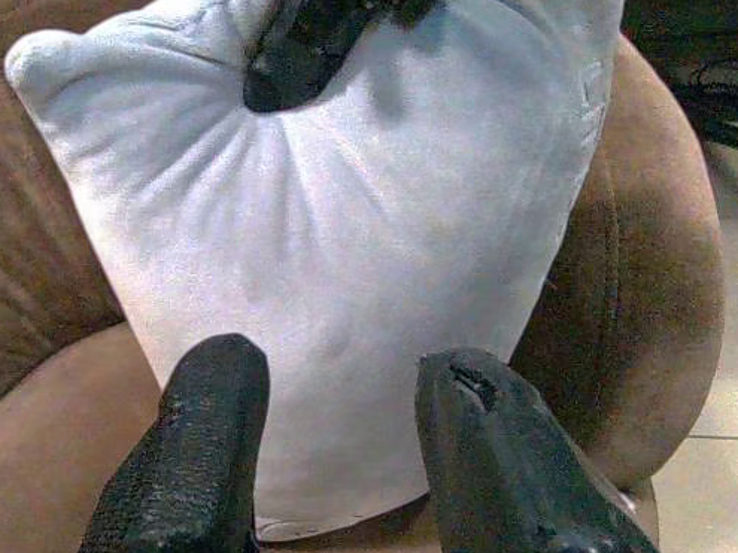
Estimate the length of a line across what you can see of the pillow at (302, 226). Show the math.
Actual size ≈ 26.1 cm
Edges: (127, 314), (610, 73)
Apparent size = √((610 − 127)² + (314 − 73)²) = 540 px
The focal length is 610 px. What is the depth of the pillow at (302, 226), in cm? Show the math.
Distance from the camera = focal length × actual size / apparent size = 610 × 26.1 / 540 = 29.5 cm
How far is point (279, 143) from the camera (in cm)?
27.0
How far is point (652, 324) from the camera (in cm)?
40.8
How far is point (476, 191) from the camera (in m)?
0.271
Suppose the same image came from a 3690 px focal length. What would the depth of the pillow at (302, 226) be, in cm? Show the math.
Distance from the camera = focal length × actual size / apparent size = 3690 × 26.1 / 540 = 178.3 cm
